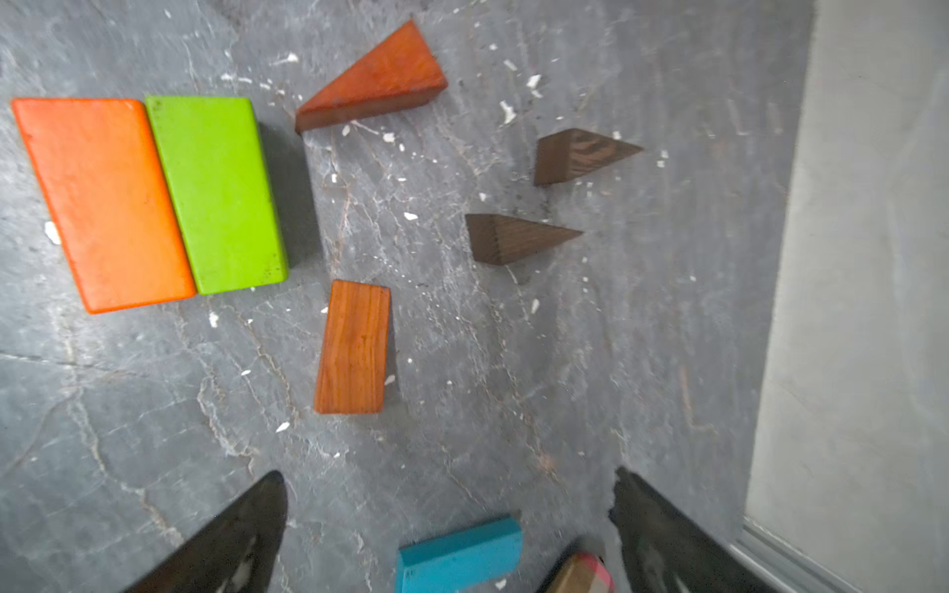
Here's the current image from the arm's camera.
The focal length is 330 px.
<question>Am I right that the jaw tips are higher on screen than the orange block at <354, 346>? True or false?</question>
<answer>False.</answer>
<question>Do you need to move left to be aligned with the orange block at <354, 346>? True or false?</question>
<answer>true</answer>
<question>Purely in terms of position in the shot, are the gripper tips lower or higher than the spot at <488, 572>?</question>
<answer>In the shot, the gripper tips appear higher than the spot at <488, 572>.</answer>
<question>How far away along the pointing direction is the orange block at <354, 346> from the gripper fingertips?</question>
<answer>The approach depth from the fingertips to the orange block at <354, 346> is about 6.9 cm.</answer>
